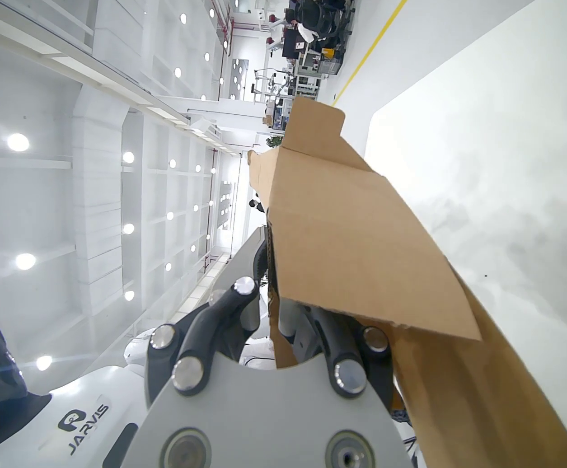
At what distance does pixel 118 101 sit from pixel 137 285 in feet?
11.622

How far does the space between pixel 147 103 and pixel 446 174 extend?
4758 millimetres

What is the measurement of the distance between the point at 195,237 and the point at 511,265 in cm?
668.0

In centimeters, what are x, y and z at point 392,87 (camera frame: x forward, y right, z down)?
(131.4, 72.2, -97.0)

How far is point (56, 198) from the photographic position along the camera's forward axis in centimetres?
303.9

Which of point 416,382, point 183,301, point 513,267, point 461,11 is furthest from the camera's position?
point 183,301

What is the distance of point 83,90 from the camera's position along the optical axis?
9.894ft

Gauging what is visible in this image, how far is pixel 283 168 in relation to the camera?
0.383 ft

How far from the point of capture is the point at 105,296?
3.812m

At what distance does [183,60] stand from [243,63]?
1.684 meters

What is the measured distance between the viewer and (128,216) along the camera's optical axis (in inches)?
163.66

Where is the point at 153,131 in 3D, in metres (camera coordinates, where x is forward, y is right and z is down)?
(4.230, -2.691, -2.133)

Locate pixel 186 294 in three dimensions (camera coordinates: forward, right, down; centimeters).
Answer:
(602.1, -268.7, 165.8)

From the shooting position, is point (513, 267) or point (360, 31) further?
point (360, 31)

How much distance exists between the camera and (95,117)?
10.484ft

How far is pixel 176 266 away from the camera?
18.538 feet

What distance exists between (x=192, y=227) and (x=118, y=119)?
3.135 meters

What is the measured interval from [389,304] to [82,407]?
1.502ft

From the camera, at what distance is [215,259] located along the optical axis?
6870mm

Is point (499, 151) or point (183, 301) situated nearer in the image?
point (499, 151)

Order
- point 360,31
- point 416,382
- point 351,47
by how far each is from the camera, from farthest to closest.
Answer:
point 351,47, point 360,31, point 416,382

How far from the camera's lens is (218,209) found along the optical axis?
671.8 centimetres

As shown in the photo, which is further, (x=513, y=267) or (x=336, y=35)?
(x=336, y=35)
